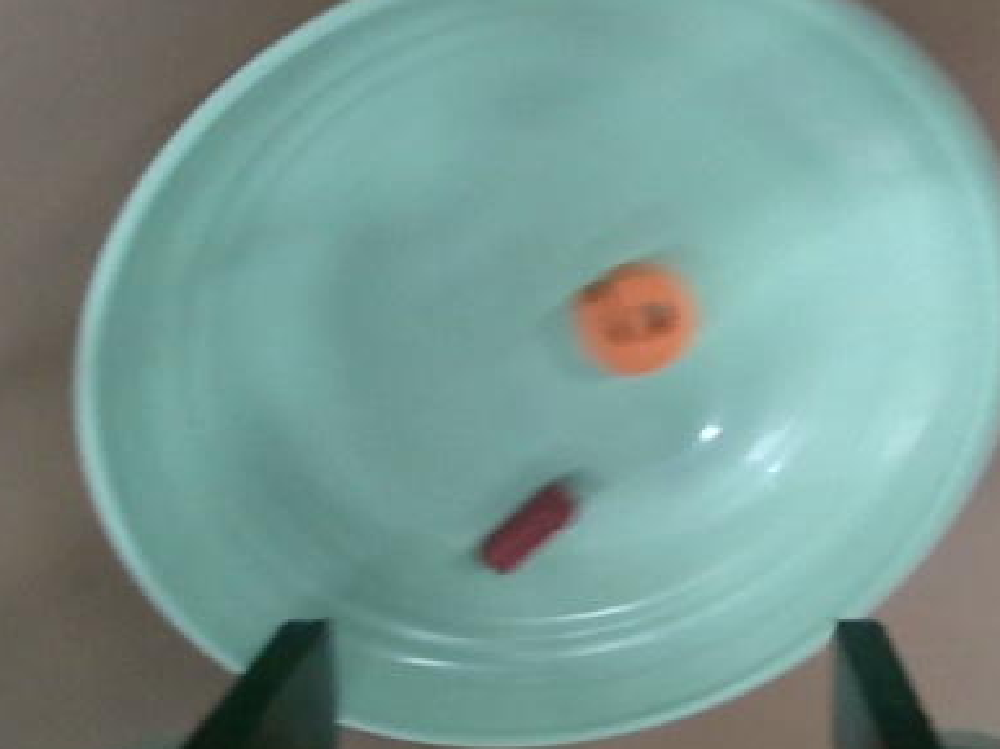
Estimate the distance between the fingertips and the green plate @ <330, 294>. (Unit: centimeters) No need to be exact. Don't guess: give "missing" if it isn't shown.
9 cm
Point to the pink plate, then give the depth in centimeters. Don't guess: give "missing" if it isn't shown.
missing
